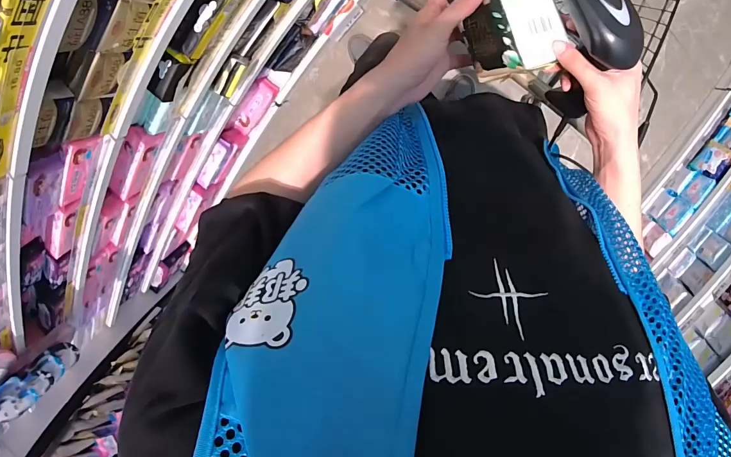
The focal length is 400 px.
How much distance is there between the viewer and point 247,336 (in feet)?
0.59

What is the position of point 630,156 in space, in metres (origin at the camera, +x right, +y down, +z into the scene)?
(0.249, -0.065, 0.311)

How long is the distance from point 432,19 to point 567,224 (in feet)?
0.74

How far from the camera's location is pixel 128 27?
1.491 ft

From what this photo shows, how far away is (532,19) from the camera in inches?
11.91

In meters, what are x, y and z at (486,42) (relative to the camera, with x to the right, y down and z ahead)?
(0.110, -0.175, 0.331)

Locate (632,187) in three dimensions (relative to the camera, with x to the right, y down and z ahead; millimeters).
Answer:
(260, -35, 324)

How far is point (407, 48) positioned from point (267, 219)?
20.1 cm

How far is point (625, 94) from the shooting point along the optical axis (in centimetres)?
29.0

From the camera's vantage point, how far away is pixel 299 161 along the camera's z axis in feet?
1.22

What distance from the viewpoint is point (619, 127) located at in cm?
30.0

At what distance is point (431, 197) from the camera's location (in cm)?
28.5

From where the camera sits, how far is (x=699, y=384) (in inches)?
7.49

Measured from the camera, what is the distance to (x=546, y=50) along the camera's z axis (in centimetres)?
31.4
